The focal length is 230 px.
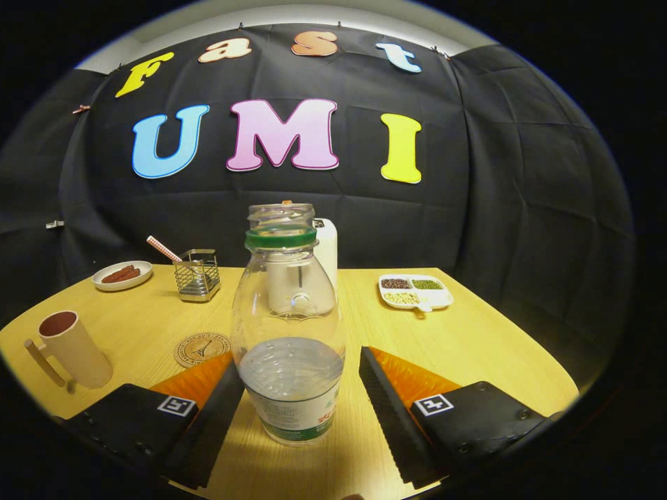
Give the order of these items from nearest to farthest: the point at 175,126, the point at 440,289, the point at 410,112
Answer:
the point at 440,289, the point at 175,126, the point at 410,112

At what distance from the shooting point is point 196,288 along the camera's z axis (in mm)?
400

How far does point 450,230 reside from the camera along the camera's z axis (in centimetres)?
80.7

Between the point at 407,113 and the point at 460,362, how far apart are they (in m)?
0.878

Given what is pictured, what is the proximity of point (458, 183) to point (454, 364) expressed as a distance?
780mm

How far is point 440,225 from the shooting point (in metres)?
0.792

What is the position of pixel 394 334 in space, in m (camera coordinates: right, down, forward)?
(0.100, 0.151, 0.330)

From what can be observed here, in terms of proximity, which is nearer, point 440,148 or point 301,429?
point 301,429

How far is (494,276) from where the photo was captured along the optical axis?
743 mm

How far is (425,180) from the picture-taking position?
740 millimetres

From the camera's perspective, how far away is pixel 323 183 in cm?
67.8

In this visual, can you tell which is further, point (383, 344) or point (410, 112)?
point (410, 112)

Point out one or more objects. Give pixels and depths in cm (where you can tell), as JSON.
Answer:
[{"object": "wire basket", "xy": [197, 275]}, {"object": "striped straw", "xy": [162, 248], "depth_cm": 34.7}, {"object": "bottle", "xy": [289, 326], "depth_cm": 9.6}, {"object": "divided white dish", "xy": [415, 292], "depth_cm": 45.5}, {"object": "small oval plate", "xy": [121, 275], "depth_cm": 42.8}, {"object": "white container", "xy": [327, 250], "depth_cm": 35.9}]

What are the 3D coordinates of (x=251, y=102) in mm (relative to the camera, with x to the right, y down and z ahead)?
(-253, -581, 577)

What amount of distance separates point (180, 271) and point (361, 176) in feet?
1.971

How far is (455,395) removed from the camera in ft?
0.216

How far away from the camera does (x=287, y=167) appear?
64.9cm

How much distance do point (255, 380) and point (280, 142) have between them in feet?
2.353
